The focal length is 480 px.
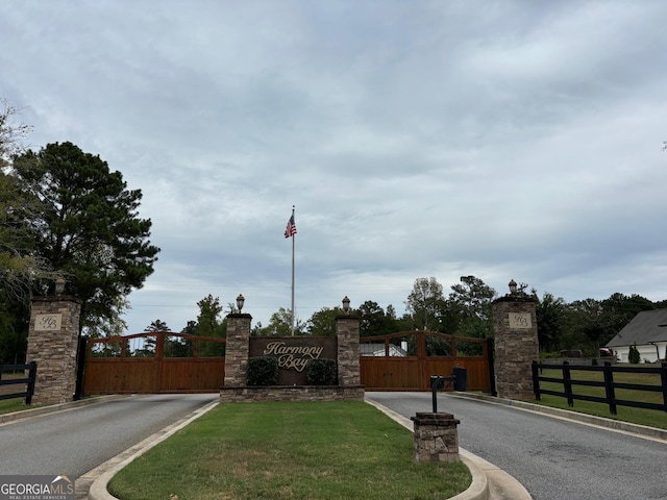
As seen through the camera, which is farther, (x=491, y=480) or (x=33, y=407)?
(x=33, y=407)

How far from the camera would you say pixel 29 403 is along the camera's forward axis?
15086mm

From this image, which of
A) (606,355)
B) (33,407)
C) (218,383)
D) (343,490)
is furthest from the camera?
(606,355)

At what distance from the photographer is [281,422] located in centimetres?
1014

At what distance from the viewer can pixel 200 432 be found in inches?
342

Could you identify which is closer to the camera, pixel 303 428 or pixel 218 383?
pixel 303 428

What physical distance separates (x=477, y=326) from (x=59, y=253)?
26368mm

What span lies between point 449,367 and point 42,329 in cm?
1532

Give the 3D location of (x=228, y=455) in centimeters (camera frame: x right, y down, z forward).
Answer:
(-141, 276, 646)

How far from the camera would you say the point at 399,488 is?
4.92 metres

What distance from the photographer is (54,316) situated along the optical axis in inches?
634

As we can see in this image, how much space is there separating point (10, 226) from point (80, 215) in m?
3.06

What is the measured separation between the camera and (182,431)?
29.5 feet

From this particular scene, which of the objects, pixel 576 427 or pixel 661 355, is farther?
pixel 661 355

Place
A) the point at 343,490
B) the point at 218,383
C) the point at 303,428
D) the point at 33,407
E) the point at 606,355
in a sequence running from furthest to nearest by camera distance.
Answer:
the point at 606,355 > the point at 218,383 > the point at 33,407 > the point at 303,428 > the point at 343,490

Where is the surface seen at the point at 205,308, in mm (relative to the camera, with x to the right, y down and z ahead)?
(-11957, 5515, 45062)

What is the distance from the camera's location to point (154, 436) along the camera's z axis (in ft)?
28.7

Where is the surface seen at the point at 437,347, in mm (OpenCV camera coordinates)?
(8499, 7987, 39438)

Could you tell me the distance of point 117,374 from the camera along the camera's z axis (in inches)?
760

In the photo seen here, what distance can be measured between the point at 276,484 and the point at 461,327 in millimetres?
52892

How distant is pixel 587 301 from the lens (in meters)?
77.4

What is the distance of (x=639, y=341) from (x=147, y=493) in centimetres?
5639

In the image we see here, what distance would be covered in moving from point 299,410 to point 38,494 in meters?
7.95
